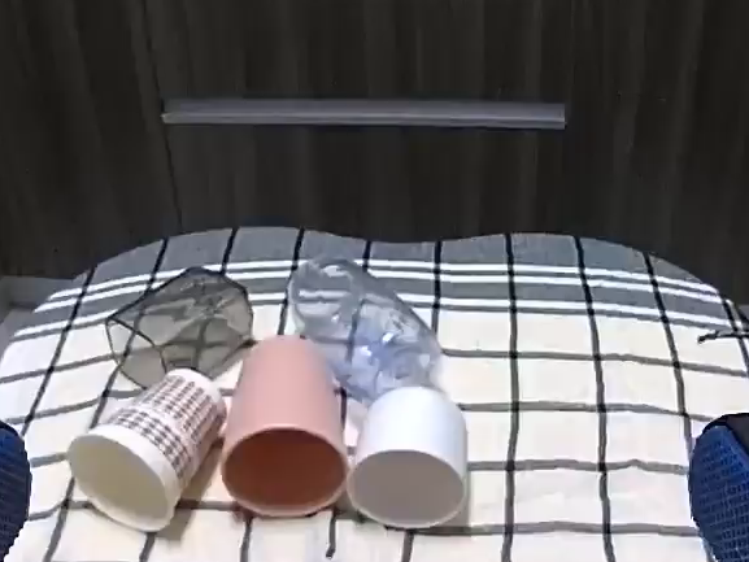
1. Should a gripper that must stay clear of the white cup at 414,440 avoid moving left from the pink cup at 284,447, as seen by the camera?
A: no
B: yes
A: no
2. If a cursor moved straight across the picture from right to left, would it pass the white cup at 414,440 before the pink cup at 284,447?
A: no
B: yes
B: yes
